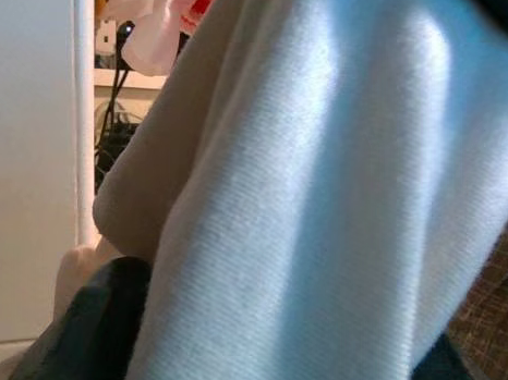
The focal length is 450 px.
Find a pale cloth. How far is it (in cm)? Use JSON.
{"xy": [275, 246], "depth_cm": 5.6}
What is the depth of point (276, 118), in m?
0.057
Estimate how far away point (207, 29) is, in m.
0.076
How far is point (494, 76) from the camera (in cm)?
6.1
